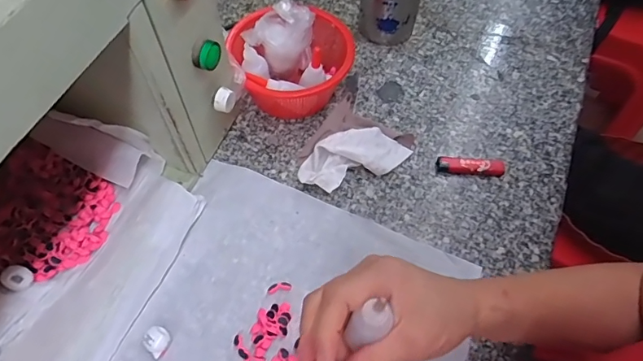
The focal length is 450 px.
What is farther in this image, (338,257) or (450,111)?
(450,111)

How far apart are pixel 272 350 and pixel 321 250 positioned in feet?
0.363

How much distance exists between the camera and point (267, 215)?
500 millimetres

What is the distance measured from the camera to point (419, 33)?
651 mm

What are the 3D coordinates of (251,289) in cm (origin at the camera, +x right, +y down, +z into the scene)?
(-7.1, 11.0, 45.8)

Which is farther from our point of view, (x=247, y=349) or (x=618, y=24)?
(x=618, y=24)

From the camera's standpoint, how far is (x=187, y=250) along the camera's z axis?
18.61 inches

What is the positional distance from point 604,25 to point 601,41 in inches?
1.37

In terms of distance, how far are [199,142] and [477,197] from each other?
316 millimetres

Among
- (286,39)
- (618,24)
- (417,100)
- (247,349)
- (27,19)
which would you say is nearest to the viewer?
(27,19)

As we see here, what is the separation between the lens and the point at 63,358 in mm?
411

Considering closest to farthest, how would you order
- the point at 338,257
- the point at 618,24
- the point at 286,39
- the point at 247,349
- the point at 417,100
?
1. the point at 247,349
2. the point at 338,257
3. the point at 286,39
4. the point at 417,100
5. the point at 618,24

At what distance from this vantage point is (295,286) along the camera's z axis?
1.498 feet

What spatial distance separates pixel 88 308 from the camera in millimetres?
431

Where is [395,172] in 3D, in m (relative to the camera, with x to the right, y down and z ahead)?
(0.086, -0.009, 0.531)

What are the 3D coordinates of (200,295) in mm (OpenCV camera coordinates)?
(-120, 115, 452)

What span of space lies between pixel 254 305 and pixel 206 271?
61 mm

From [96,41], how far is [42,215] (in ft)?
0.825

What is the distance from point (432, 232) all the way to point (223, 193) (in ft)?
0.773

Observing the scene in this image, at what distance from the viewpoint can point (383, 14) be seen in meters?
0.597

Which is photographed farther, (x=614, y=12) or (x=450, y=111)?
(x=614, y=12)

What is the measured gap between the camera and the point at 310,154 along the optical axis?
0.535 meters

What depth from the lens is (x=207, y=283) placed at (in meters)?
0.458
